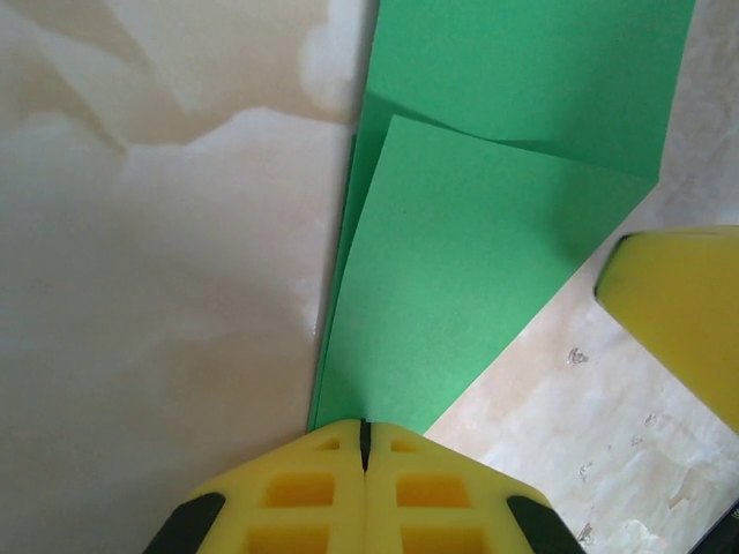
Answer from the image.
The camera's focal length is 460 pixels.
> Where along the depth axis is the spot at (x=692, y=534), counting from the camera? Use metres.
That's 0.281 metres.
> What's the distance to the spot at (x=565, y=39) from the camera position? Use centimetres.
It's roughly 9.6 centimetres from the lens.
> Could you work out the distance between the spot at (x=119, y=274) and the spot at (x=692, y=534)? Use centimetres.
Around 36.2 centimetres.
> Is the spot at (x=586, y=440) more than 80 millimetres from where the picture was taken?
Yes.
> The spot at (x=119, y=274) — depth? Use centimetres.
Looks like 6.2 centimetres.
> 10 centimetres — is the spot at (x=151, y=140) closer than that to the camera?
Yes.
